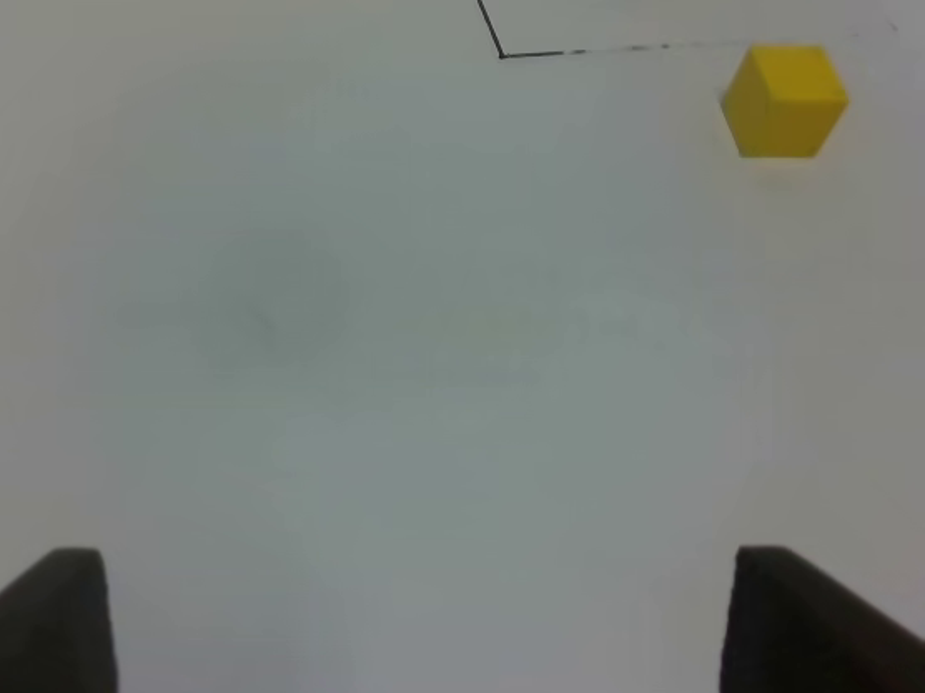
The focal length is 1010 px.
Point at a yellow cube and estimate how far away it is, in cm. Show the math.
Pixel: (784, 102)
Edge pixels: (722, 101), (847, 101)
Span in pixels = 847 - 722 = 125 px
Physical span ≈ 5.9 cm
Depth = focal length × physical span / span in pixels = 1010 × 5.9 / 125 = 47.7 cm
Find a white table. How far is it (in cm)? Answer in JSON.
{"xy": [278, 313], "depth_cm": 41.3}
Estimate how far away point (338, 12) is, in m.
0.53
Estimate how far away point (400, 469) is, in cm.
37.8
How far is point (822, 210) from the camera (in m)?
0.49
